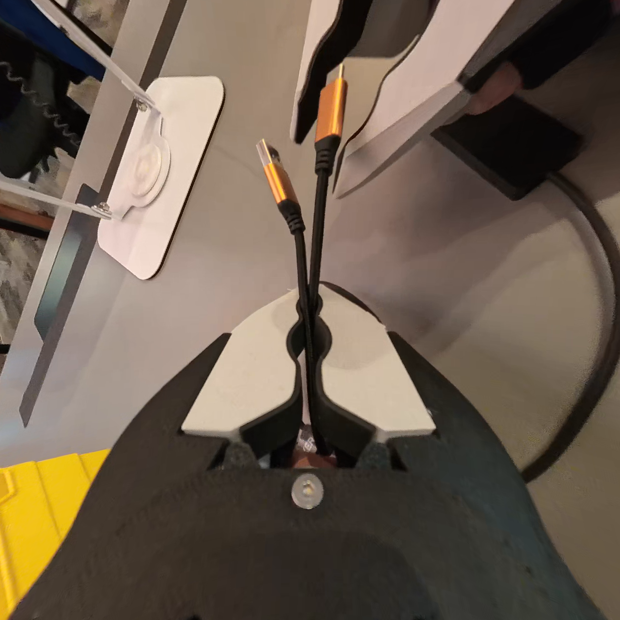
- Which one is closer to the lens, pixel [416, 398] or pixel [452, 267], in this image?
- pixel [416, 398]
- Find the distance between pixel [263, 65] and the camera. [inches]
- 9.4 inches
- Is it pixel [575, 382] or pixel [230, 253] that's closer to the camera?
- pixel [575, 382]
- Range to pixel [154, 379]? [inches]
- 10.5 inches
